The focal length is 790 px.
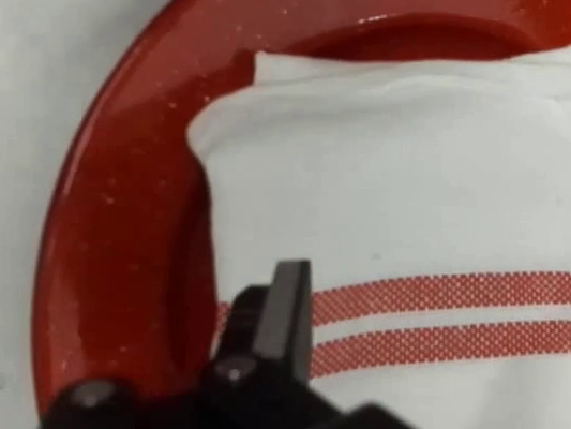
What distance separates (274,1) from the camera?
0.772ft

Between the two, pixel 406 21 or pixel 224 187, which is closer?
pixel 224 187

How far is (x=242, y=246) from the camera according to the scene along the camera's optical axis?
0.682 ft

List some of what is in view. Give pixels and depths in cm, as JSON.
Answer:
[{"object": "red plate", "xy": [115, 272], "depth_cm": 22.4}]

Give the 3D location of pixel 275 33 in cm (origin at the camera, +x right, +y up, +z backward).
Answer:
(-0.3, 5.5, -23.8)

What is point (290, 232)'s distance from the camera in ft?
0.692

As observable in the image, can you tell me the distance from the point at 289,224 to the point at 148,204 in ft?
0.142

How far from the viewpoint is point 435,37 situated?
25.9 cm

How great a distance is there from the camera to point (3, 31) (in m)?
0.230

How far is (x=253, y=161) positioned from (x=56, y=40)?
2.86 inches

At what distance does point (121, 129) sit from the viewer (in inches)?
8.74

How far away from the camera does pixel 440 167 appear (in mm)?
220

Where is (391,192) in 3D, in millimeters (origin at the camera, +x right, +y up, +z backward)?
(30, 6, -217)

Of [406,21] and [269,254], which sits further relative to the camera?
[406,21]

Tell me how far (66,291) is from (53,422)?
11.7 cm

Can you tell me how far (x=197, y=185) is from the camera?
23.4cm

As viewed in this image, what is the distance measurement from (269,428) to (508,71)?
0.157 m
